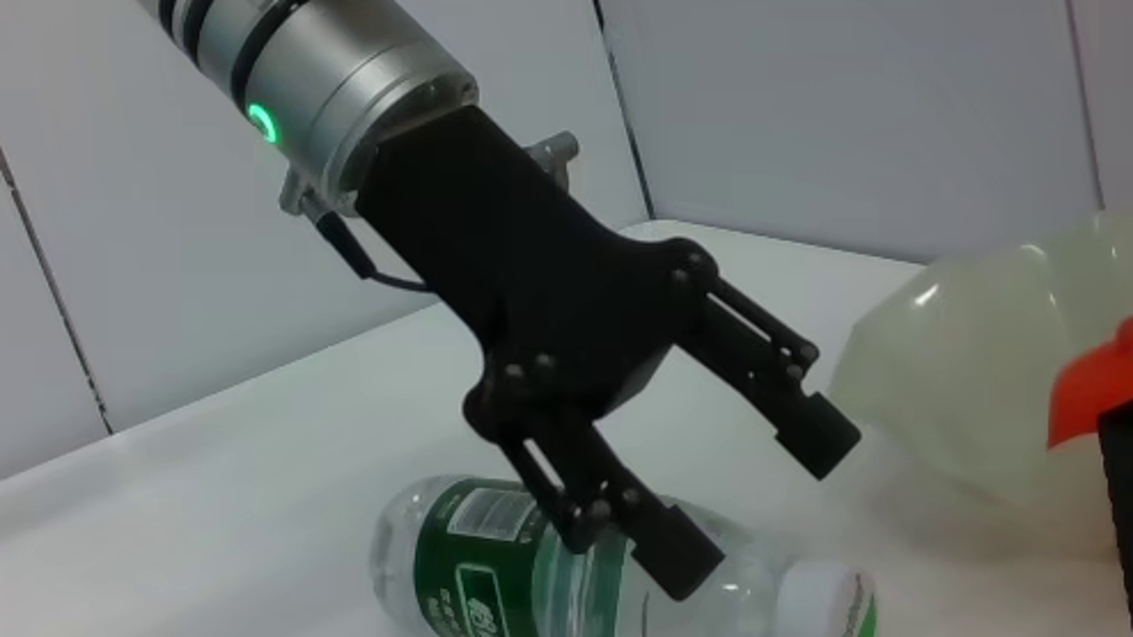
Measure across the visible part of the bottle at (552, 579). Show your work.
True size ≈ 17.5 cm
Endpoints: (369, 557), (875, 620)
Size in the image = √((875 - 369)² + (620 - 557)²) = 510 px
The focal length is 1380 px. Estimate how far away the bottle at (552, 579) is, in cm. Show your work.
Depth = focal length × true size / size in the image = 1380 × 17.5 / 510 = 47.4 cm
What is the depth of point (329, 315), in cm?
92.1
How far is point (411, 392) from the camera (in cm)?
78.1
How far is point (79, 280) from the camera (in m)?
0.857
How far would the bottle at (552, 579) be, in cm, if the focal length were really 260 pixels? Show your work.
Depth = focal length × true size / size in the image = 260 × 17.5 / 510 = 8.9 cm
